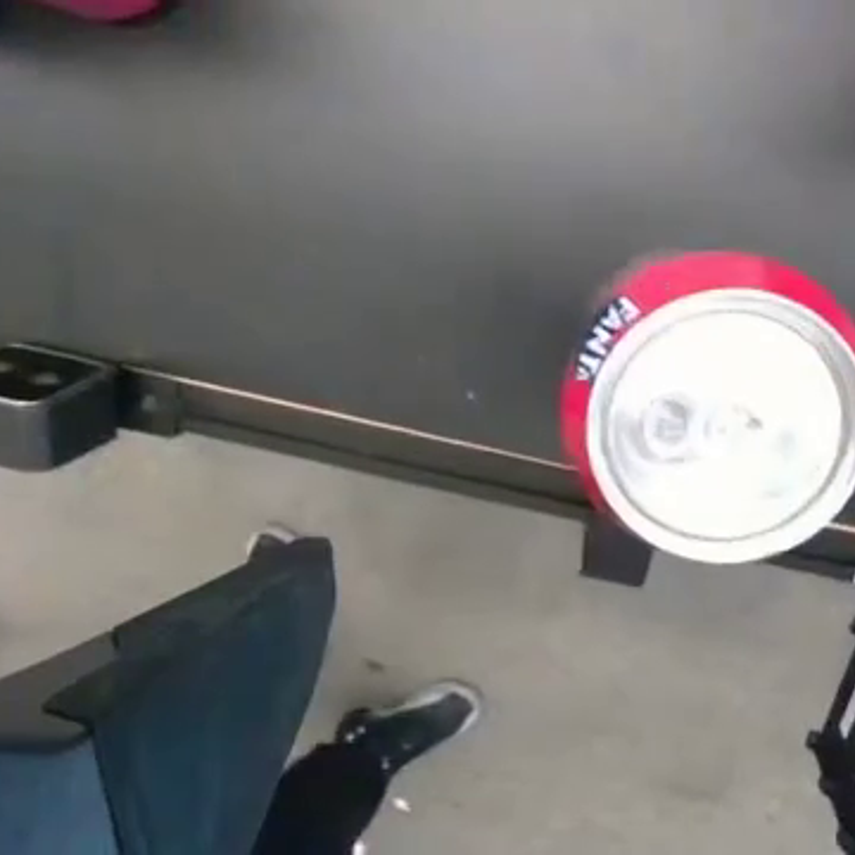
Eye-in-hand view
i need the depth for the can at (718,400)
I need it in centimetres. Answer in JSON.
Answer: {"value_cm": 15.3}
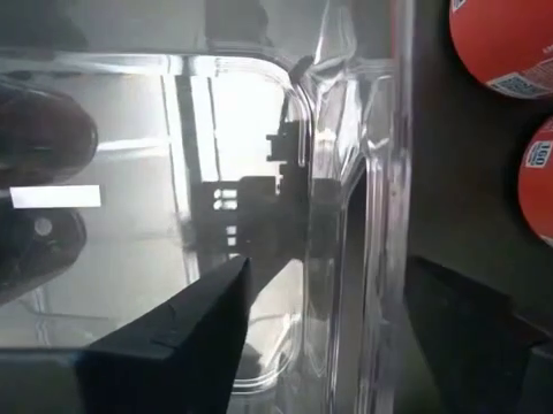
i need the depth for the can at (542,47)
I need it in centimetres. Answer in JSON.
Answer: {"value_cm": 10.2}
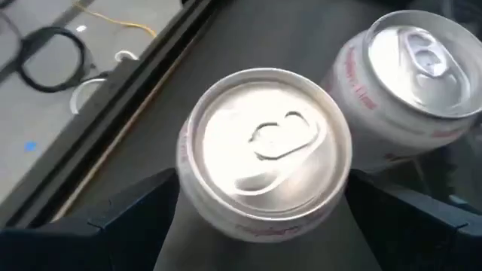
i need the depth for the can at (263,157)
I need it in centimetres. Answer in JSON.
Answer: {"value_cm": 8.9}
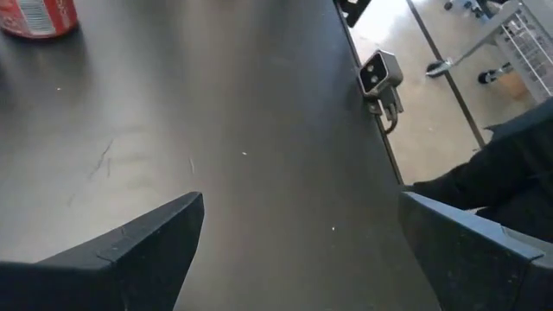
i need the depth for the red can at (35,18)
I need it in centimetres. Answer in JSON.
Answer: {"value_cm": 23.7}
